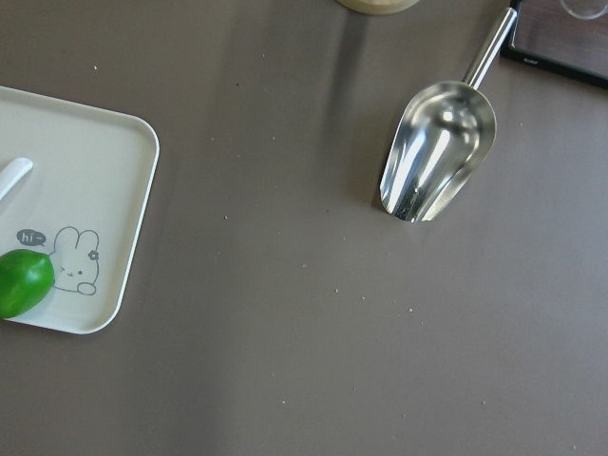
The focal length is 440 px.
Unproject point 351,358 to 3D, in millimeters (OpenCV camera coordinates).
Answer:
(47, 137, 454)

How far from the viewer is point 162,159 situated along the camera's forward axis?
1.514 feet

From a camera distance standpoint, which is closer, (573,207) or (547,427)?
(547,427)

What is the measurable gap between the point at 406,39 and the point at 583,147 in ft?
0.788

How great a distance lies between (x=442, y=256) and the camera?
1.563ft

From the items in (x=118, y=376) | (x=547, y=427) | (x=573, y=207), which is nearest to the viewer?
(x=118, y=376)

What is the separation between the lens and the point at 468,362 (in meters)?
0.465

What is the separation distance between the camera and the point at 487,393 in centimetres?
46.3

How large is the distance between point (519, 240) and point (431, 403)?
0.658ft

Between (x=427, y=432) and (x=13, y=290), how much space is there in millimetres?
422

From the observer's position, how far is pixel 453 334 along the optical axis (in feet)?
1.533

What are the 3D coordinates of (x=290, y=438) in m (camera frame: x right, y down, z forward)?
(-0.015, 0.212, 0.439)

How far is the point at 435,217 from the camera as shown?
0.477 meters

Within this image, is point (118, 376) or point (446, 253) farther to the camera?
point (446, 253)

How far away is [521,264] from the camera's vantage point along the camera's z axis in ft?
1.586

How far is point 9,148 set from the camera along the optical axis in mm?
447

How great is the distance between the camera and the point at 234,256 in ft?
1.496

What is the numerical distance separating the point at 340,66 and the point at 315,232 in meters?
0.189

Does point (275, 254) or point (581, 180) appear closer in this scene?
point (275, 254)

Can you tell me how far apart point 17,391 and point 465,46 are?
0.598m

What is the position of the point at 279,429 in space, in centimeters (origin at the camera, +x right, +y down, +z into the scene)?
(-2.5, 20.3, 43.9)

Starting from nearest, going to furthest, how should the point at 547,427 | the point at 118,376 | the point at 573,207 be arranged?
the point at 118,376
the point at 547,427
the point at 573,207

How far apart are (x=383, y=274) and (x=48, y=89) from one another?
402 millimetres
